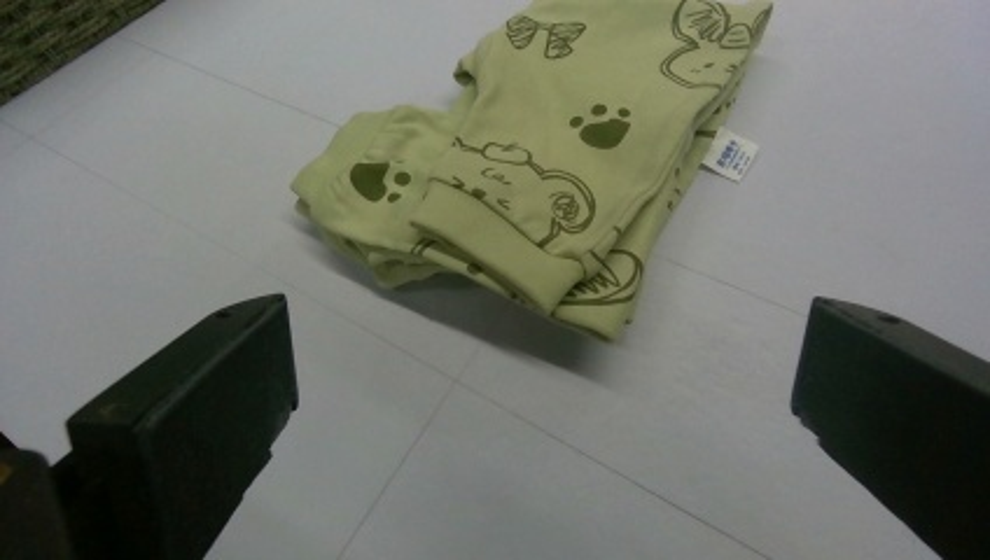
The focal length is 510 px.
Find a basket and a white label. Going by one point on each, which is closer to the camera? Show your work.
Basket: pixel (45, 36), depth ≈ 31.7 cm
White label: pixel (731, 155), depth ≈ 24.8 cm
Comparison: 24.8 < 31.7
Closer to the camera: white label
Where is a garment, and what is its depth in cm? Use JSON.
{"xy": [549, 150], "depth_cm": 22.7}
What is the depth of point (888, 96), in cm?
26.3
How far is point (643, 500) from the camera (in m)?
0.171
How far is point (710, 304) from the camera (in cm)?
20.9
